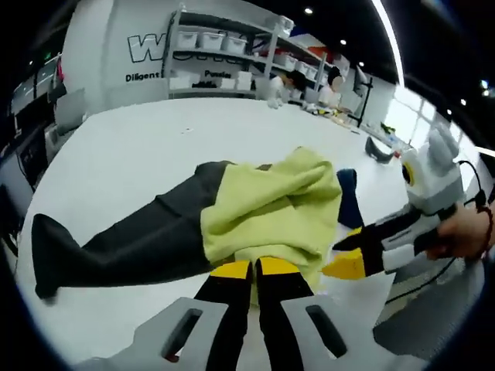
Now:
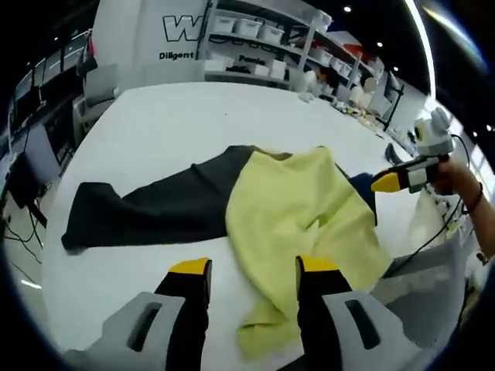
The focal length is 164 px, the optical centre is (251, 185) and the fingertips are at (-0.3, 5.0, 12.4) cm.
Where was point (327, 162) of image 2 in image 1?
[311, 162]
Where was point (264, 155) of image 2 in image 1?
[240, 169]
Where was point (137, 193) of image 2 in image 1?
[98, 239]
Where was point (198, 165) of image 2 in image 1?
[164, 195]
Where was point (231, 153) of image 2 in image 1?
[202, 173]
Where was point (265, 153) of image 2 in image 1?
[238, 167]
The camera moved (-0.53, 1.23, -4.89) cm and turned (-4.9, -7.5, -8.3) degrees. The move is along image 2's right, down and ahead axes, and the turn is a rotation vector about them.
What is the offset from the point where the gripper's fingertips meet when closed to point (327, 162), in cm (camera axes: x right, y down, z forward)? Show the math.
Same point in image 1: (311, 162)
Lens distortion: too large to triangulate
Depth: about 29.8 cm
Right of the camera: about 15.1 cm
Down from the camera: about -4.5 cm
From the fingertips = (right, down, depth) - fingertips = (15.1, -4.5, 29.8) - (-0.3, 5.0, 12.4) = (15.4, -9.5, 17.4) cm
Between the fingers? no
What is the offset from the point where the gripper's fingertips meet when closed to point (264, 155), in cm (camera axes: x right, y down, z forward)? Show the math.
Same point in image 1: (240, 169)
Lens distortion: small
Without the rotation = (240, 169) rotated by (4.9, 7.5, 8.3) degrees = (265, 155)
Parallax in x = 265 - 264 = 1 px, too small to triangulate
Depth: about 33.4 cm
Right of the camera: about 2.9 cm
Down from the camera: about -6.1 cm
From the fingertips = (right, down, depth) - fingertips = (2.9, -6.1, 33.4) - (-0.3, 5.0, 12.4) = (3.2, -11.1, 21.0) cm
Between the fingers? no
